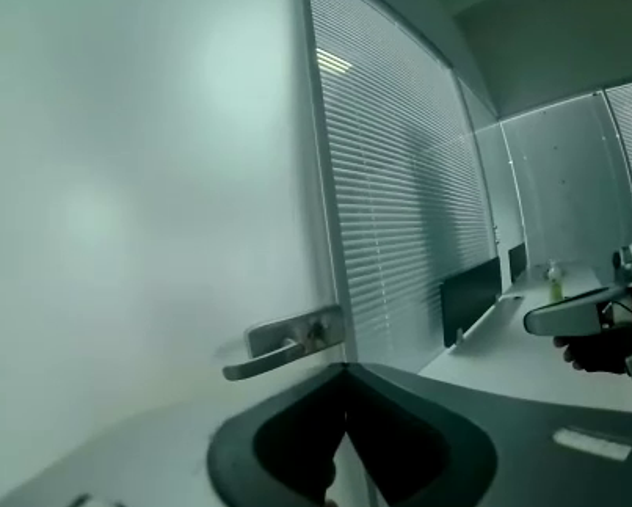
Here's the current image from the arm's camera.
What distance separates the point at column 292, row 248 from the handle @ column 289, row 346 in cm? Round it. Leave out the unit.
19

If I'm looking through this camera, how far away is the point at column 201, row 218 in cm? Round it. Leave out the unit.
37

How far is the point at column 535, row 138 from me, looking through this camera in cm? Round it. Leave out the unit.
154

